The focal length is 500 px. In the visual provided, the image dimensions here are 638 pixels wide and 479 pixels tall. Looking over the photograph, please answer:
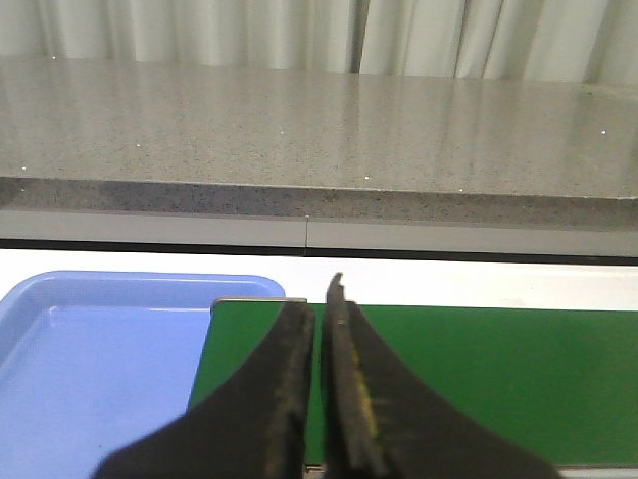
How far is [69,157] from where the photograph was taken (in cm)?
61.7

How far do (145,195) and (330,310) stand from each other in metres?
0.514

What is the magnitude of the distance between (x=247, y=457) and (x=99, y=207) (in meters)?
0.586

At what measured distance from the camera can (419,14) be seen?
1.008 m

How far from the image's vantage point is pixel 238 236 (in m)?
0.609

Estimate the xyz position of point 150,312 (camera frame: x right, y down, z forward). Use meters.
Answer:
(-0.171, 0.073, 0.515)

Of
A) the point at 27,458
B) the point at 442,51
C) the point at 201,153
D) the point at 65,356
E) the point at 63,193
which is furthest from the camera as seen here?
the point at 442,51

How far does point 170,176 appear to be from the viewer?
58.3 centimetres

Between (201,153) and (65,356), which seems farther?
(201,153)

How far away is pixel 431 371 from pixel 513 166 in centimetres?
37.8

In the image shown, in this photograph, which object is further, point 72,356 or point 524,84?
point 524,84

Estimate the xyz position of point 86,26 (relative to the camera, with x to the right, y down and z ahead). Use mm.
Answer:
(-507, -465, 1084)

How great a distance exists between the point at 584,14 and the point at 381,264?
79.9 centimetres

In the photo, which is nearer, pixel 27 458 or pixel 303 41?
pixel 27 458

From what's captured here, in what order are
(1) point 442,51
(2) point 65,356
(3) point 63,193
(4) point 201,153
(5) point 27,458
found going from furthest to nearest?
(1) point 442,51 > (4) point 201,153 > (3) point 63,193 > (2) point 65,356 > (5) point 27,458

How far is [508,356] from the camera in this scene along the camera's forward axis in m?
0.383

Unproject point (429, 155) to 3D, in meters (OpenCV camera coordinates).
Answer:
(0.150, -0.114, 0.677)

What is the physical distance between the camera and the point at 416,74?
1070mm

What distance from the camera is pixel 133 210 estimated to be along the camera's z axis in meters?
0.588

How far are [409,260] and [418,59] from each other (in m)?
0.604

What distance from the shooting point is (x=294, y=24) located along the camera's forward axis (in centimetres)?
103.4

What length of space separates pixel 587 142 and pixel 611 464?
570 mm

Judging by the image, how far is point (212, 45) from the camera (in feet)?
3.517
